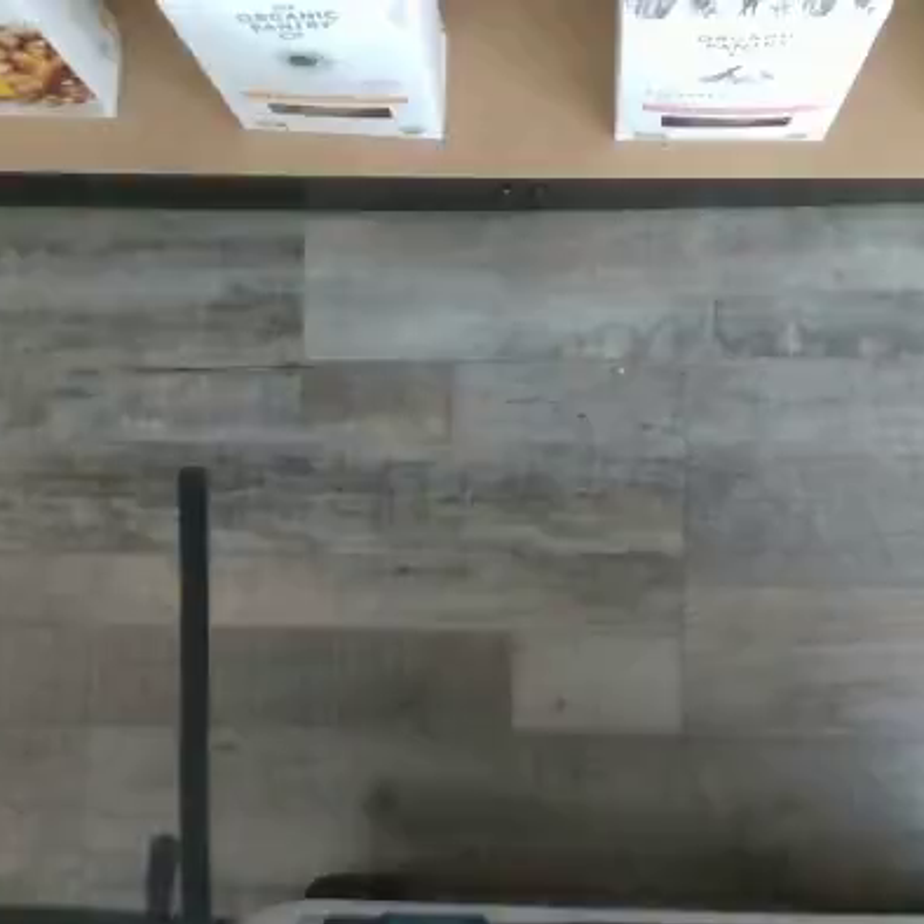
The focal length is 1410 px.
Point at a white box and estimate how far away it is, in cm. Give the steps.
Location: (709, 69)
Endpoints: (617, 70), (859, 70)
Size in pixels = 859 - 617 = 242 px
Physical size ≈ 11.9 cm
Distance = focal length * physical size / size in pixels = 1410 * 11.9 / 242 = 69.3 cm
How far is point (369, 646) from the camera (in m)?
0.905
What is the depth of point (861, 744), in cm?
87.5
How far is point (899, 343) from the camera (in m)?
0.881
